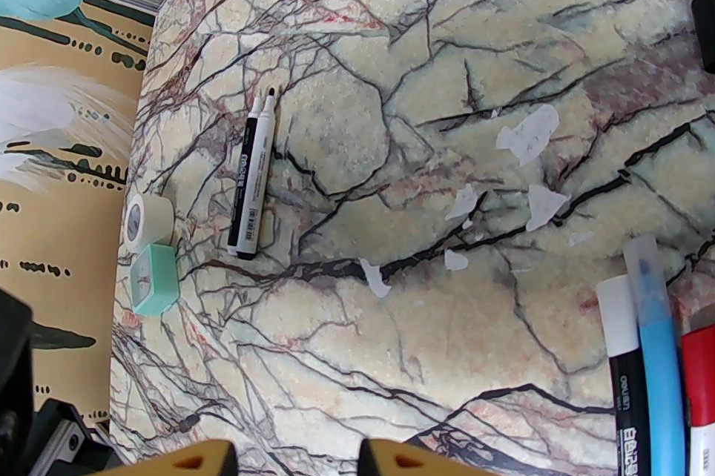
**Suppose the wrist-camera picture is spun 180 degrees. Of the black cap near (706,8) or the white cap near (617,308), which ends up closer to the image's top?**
The white cap

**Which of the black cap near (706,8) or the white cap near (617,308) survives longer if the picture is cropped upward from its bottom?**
The black cap

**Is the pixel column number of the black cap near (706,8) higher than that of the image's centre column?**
Yes

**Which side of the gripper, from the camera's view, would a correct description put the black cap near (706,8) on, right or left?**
Right

